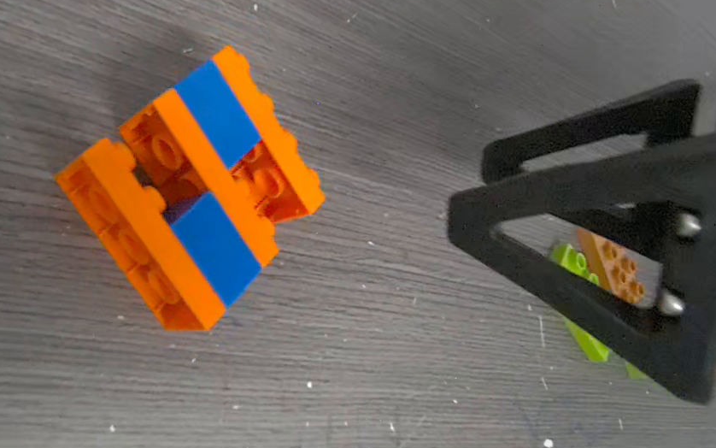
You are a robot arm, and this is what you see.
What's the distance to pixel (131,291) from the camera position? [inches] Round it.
around 7 in
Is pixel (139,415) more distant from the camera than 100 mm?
yes
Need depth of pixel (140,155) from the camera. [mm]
around 192 mm
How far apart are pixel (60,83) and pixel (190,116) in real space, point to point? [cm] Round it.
around 5 cm
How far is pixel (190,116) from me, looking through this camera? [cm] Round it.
around 18 cm
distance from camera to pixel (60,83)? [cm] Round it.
around 18 cm
